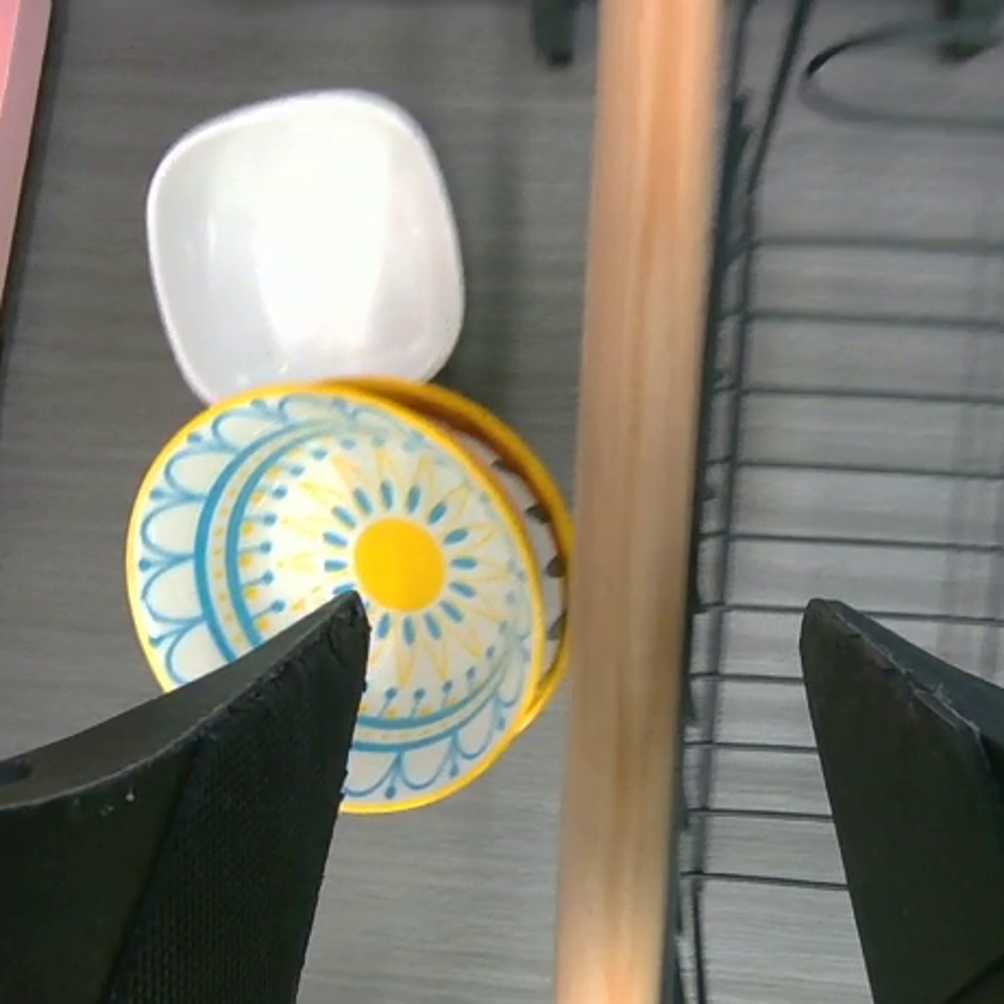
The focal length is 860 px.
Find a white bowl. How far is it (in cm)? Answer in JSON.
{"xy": [305, 236], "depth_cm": 30.5}
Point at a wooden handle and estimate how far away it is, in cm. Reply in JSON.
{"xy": [632, 421], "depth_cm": 12.8}
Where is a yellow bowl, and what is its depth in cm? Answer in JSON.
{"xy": [403, 562], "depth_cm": 26.8}
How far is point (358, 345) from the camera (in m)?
0.318
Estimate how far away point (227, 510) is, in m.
0.251
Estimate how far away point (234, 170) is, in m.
0.289
